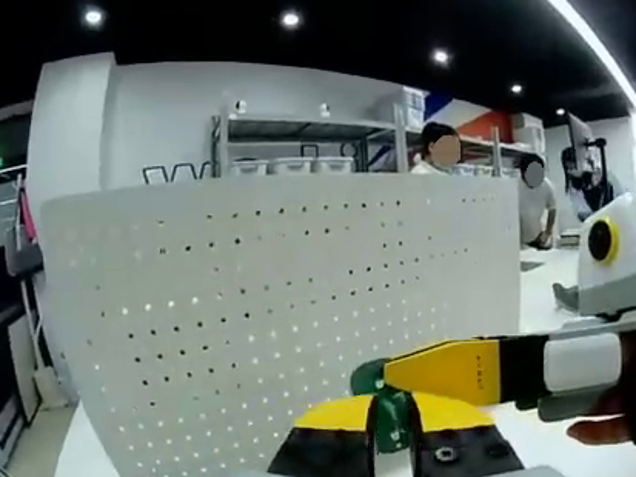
which of the white pegboard plate at (271, 313) and the surface at (498, 193) does the camera see from farther away -> the surface at (498, 193)
which of the surface at (630, 343) and the surface at (598, 90) does the camera see from farther away -> the surface at (598, 90)
which of the surface at (154, 220) and the surface at (576, 62) does the camera see from farther away -> the surface at (576, 62)
which of the surface at (464, 200) and the surface at (630, 270) does the camera see from farther away -> the surface at (464, 200)
The white pegboard plate at (271, 313) is how far from the surface at (464, 200)? In m, please. -> 0.326 metres
